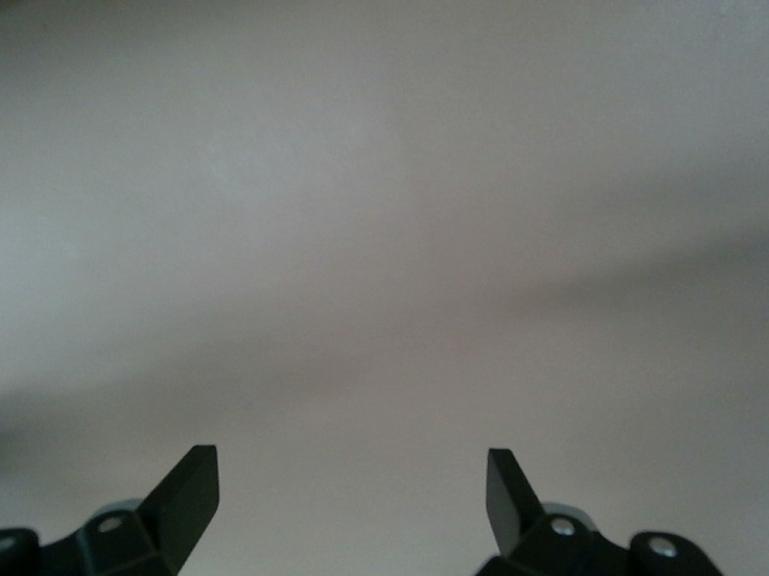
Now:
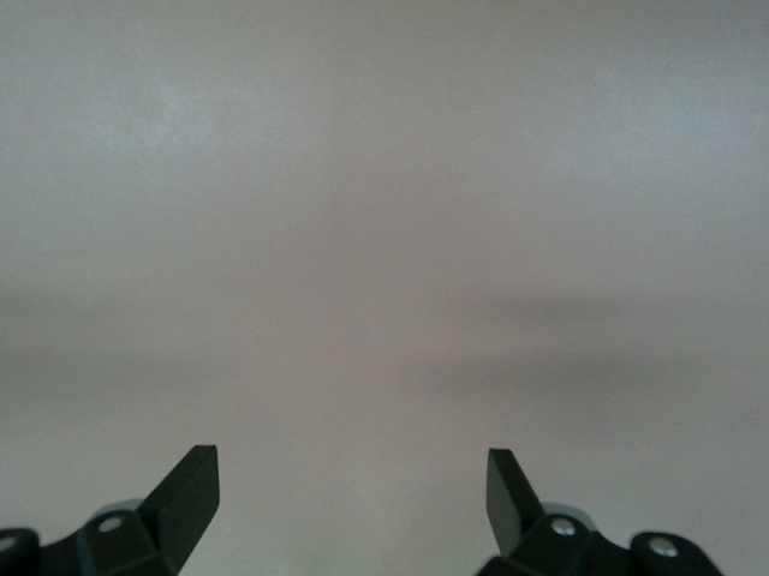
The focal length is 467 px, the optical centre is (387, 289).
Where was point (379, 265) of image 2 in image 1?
[501, 308]
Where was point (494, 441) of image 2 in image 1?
[690, 467]
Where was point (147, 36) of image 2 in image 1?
[214, 153]
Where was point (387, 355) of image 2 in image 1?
[536, 398]
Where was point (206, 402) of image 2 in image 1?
[365, 475]
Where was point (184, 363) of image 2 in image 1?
[335, 443]
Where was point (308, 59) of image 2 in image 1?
[366, 119]
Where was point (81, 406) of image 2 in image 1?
[259, 495]
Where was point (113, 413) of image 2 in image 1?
[287, 497]
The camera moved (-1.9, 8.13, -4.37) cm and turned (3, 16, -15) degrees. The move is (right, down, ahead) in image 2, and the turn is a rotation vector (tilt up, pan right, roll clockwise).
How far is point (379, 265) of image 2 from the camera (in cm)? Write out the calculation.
Same point in image 1: (501, 308)
Lens distortion: small
Corrected for the turn = (501, 308) rotated by (-3, -16, 15) degrees = (358, 343)
Parallax in y = 343 - 265 = 78 px
Pixels from centre = 343 - 289 = 54 px
Depth = (focal length · move down - pixels from centre · move ahead) / parallax = (467 · 8.13 - 54 · (-4.37)) / 78 = (3796.71 - (-235.98)) / 78 = 4032.69 / 78 = 51.7 cm
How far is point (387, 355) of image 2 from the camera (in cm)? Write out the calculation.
Same point in image 1: (536, 398)
Lens distortion: small
Corrected for the turn = (536, 398) rotated by (-3, -16, 15) degrees = (368, 437)
Parallax in y = 437 - 355 = 82 px
Pixels from centre = 437 - 289 = 148 px
Depth = (focal length · move down - pixels from centre · move ahead) / parallax = (467 · 8.13 - 148 · (-4.37)) / 82 = (3796.71 - (-646.76)) / 82 = 4443.47 / 82 = 54.2 cm
